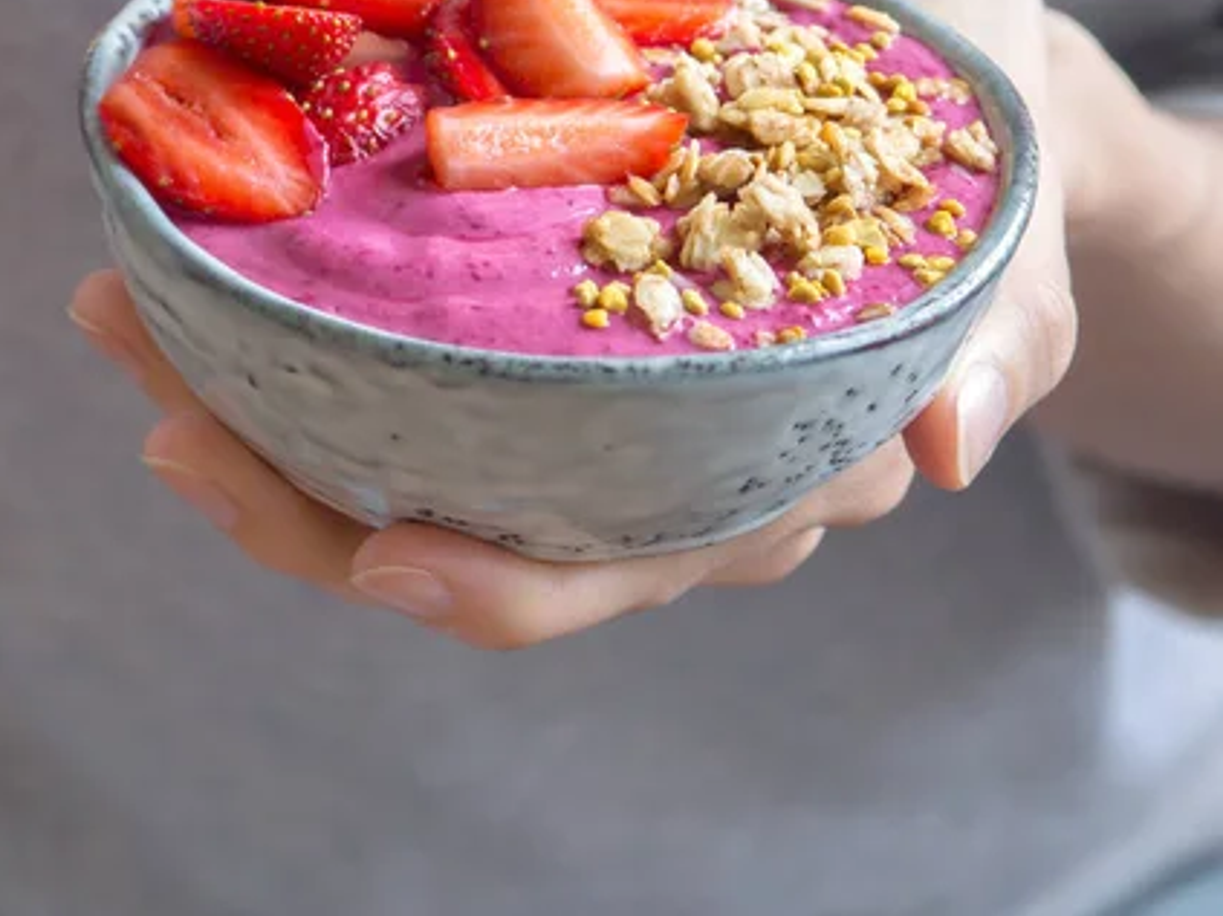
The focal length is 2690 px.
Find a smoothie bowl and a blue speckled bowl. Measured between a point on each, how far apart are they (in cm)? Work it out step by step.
Smoothie bowl: pixel (550, 212), depth ≈ 34.7 cm
Blue speckled bowl: pixel (524, 405), depth ≈ 32.0 cm
Offset in the image plane ≈ 2.3 cm
Depth offset = 34.7 - 32.0 = 2.7 cm
Total distance = sqrt(offset in the image plane^2 + depth offset^2) = sqrt(2.3^2 + 2.7^2) = 3.5 cm
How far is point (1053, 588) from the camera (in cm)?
56.3
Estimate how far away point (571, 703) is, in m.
0.550
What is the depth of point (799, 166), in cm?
35.4
